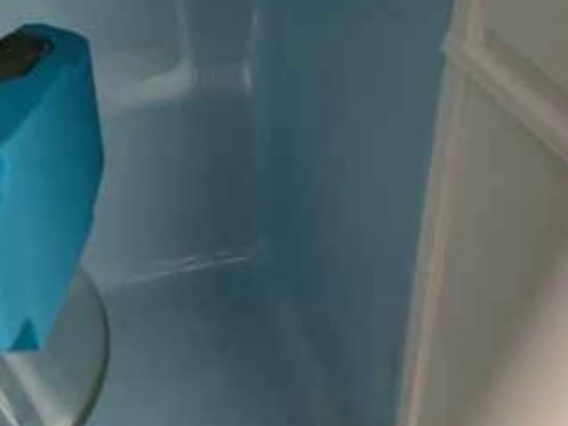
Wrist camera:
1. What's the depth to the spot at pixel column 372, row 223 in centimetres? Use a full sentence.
From where the picture was taken, the spot at pixel column 372, row 223 is about 21.2 cm away.
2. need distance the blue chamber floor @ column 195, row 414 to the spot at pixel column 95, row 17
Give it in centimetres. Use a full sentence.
The 3D distance between the blue chamber floor @ column 195, row 414 and the spot at pixel column 95, row 17 comes to 13.6 cm.
